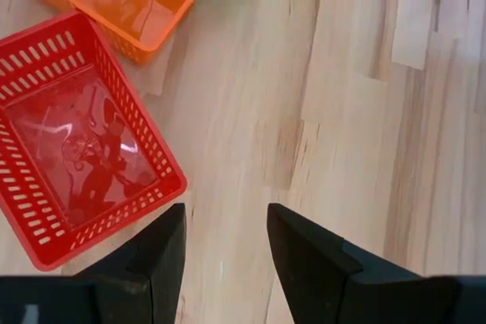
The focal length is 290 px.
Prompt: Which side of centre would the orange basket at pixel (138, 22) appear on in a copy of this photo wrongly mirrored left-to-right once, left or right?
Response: right

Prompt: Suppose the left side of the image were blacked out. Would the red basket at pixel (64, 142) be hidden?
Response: yes

